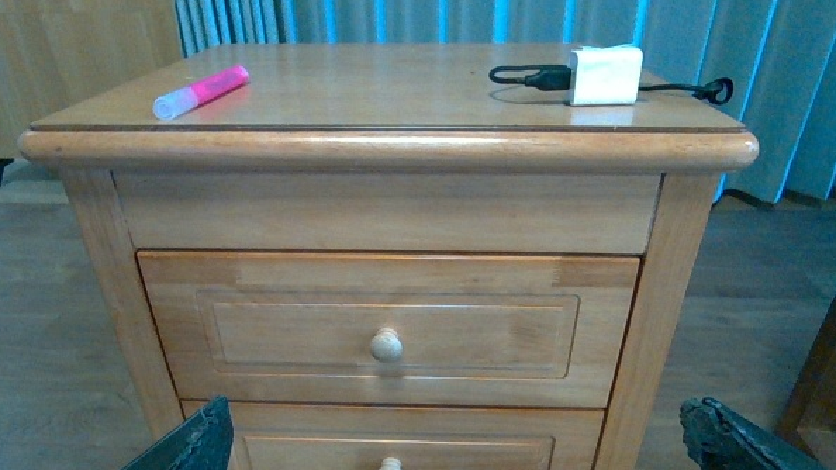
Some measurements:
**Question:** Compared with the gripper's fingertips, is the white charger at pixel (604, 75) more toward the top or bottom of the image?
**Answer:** top

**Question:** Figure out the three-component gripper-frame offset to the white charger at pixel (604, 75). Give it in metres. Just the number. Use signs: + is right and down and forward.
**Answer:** 0.131, -0.001, 0.340

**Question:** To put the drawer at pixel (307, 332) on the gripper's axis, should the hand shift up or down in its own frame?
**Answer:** down

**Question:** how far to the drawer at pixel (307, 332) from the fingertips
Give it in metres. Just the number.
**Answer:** 0.361

